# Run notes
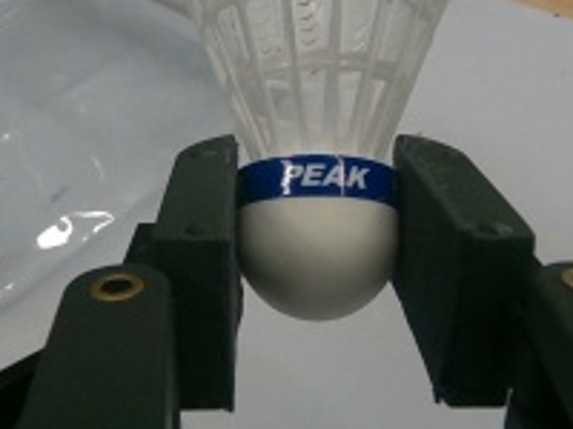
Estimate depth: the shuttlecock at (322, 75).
9.6 centimeters
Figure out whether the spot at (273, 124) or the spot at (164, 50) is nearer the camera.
the spot at (273, 124)
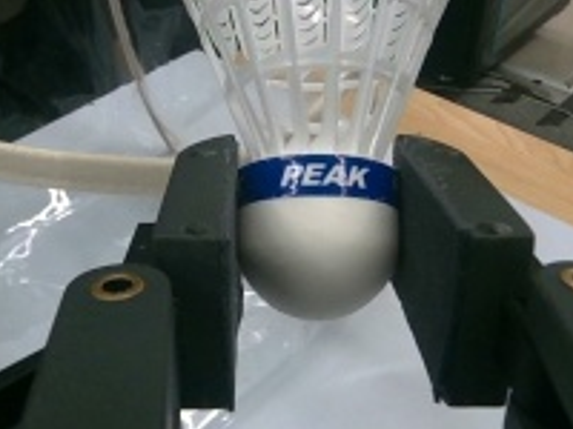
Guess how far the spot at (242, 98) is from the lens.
9.8 centimeters
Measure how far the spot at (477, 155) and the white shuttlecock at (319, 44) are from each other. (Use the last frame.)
43.1 centimeters
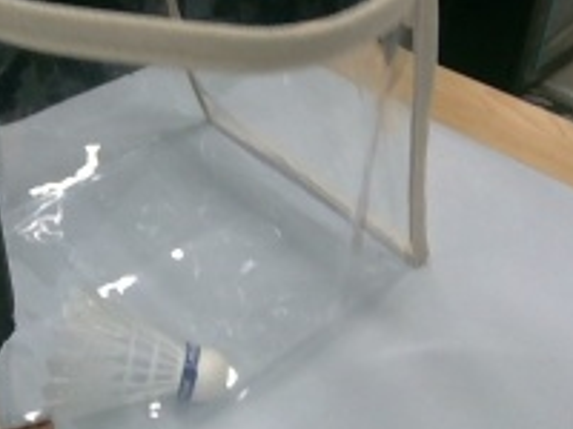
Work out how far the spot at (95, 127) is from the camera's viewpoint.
47.1 centimeters
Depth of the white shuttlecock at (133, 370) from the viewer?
30.9 centimeters
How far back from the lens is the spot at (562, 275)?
34.9 centimeters
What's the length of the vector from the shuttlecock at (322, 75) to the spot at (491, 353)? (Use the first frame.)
4.7 centimeters
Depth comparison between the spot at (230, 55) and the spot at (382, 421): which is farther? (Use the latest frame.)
the spot at (382, 421)
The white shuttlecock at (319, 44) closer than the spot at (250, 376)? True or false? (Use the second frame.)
true
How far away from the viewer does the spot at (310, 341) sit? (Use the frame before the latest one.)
35.3 centimeters
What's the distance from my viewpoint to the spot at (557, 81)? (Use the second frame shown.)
181.9 centimeters
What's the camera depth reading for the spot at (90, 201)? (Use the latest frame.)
40.6 centimeters
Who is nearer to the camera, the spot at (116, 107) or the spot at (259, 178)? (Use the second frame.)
the spot at (259, 178)
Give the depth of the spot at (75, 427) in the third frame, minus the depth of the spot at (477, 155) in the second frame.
-21.0 centimeters
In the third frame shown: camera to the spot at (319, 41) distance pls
13.9 centimeters
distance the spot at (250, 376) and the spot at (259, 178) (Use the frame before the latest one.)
25.7 centimeters
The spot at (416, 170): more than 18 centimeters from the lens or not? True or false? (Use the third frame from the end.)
false
